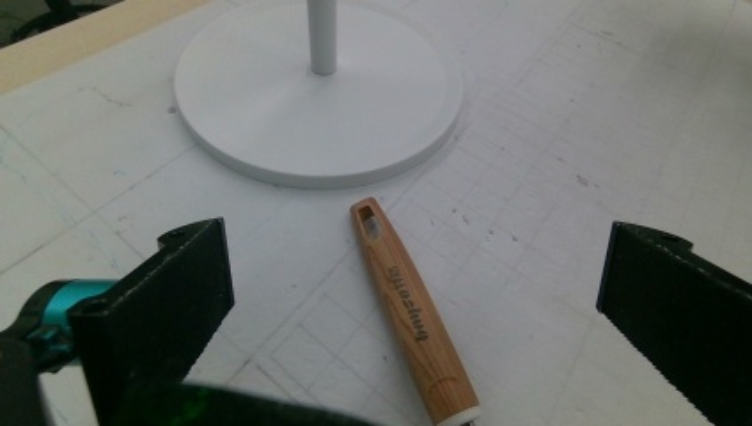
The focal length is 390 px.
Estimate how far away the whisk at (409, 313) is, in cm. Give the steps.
True size ≈ 2.1 cm
Edges: (390, 322), (433, 304)
Apparent size = sqrt((433 - 390)^2 + (322 - 304)^2) = 47 px
Distance from the camera = focal length * true size / apparent size = 390 * 2.1 / 47 = 17.4 cm
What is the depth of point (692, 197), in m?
0.26
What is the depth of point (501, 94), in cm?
30.0
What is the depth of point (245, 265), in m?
0.20
